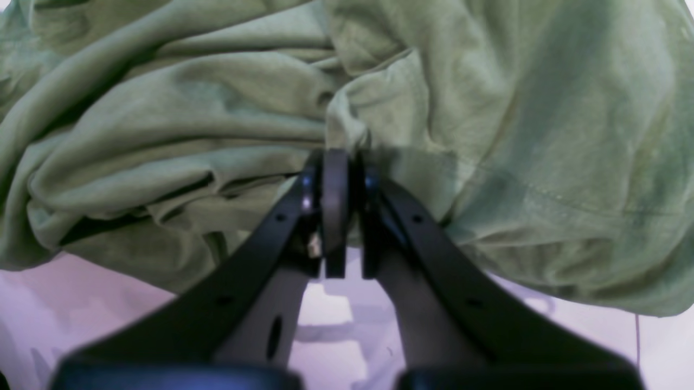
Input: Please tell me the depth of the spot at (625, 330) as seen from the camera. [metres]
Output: 0.165 m
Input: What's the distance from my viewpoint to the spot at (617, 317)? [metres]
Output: 0.163 m
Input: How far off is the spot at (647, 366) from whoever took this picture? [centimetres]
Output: 16.9 cm
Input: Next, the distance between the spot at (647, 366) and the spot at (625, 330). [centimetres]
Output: 3.0 cm
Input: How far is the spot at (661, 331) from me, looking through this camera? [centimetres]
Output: 16.4 cm
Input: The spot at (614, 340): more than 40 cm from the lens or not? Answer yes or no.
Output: No
